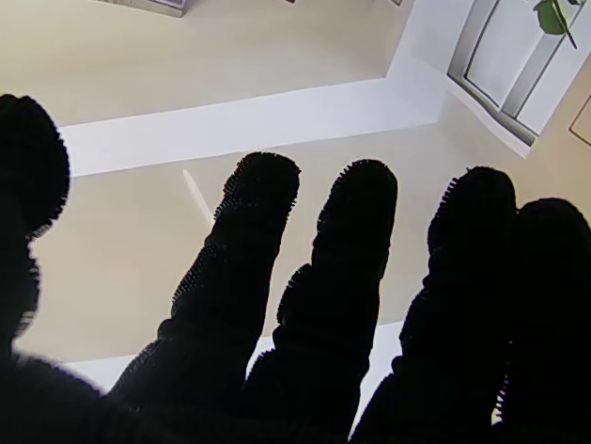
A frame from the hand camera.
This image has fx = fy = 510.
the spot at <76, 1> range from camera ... 0.476 m
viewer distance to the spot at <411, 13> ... 0.480 m
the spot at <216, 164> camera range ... 0.496 m
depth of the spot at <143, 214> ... 0.508 m
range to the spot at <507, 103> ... 0.524 m
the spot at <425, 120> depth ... 0.496 m
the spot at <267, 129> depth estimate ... 0.489 m
